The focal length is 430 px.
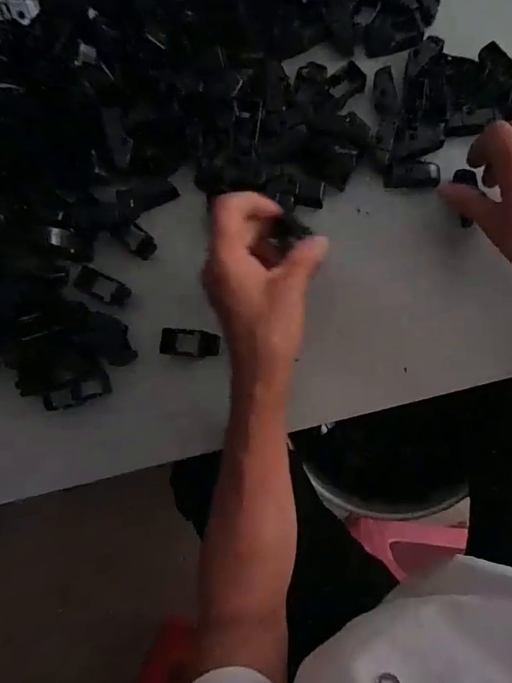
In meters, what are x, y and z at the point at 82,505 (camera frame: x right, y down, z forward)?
(-0.173, 0.165, 0.476)

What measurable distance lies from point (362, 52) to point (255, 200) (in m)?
0.190

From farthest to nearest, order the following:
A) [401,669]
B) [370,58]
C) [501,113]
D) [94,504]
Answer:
1. [94,504]
2. [370,58]
3. [501,113]
4. [401,669]

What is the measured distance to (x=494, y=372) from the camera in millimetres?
325

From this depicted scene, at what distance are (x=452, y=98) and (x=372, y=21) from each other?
10.0 centimetres

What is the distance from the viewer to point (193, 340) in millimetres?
377

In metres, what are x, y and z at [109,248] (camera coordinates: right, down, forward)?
(-0.124, -0.082, 0.391)

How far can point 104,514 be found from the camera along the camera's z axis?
49.4cm

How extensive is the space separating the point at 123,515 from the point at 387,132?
47.5 cm

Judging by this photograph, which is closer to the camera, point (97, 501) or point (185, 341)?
point (185, 341)

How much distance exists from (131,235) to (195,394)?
14.8cm

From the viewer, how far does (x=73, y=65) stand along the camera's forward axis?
0.361 meters

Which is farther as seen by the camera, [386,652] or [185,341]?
[185,341]

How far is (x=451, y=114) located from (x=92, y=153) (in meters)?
0.301

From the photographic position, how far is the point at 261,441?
0.302 meters

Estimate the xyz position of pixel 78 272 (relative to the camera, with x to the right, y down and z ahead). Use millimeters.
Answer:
(-150, -62, 394)

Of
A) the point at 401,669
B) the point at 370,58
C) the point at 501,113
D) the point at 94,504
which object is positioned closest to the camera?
the point at 401,669

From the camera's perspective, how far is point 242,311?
0.892 feet

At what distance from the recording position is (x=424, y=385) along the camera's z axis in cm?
34.0

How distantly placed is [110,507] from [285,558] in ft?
0.753

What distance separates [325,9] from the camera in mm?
360

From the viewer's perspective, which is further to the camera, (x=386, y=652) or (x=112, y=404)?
(x=112, y=404)

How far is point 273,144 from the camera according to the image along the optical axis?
1.167 ft
